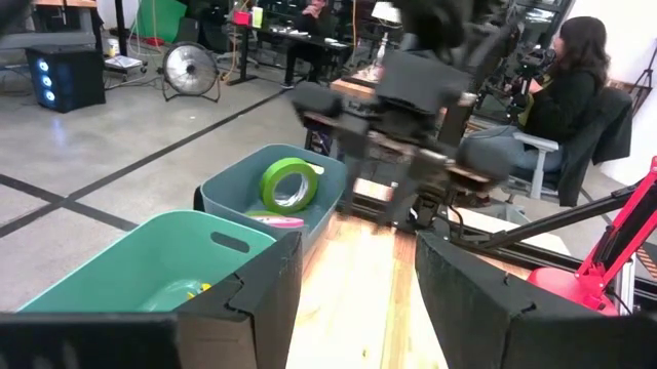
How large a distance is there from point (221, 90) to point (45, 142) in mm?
2048

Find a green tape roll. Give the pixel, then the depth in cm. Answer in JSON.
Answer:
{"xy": [290, 185], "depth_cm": 70.0}

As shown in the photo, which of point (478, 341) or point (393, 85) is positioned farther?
point (393, 85)

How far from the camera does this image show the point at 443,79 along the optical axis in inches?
8.66

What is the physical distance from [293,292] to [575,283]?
73.0 cm

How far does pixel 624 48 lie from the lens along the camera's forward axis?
11.345ft

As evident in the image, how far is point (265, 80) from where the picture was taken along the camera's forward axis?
477.7 cm

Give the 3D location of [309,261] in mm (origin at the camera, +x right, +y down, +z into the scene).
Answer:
(-37, 131, 585)

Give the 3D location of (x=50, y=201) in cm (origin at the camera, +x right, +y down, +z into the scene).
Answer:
(-153.3, 7.5, 180.0)

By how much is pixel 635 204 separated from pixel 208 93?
157.91 inches

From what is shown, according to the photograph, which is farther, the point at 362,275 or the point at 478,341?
the point at 362,275

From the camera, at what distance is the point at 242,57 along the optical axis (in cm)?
436.9

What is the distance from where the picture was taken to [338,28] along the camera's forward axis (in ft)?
12.058

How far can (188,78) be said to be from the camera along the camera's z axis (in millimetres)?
3458

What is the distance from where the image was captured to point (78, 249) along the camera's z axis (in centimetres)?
154.7

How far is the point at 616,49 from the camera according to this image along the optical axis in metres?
3.496

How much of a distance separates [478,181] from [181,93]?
378.5cm

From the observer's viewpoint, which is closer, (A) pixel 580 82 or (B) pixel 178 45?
(A) pixel 580 82
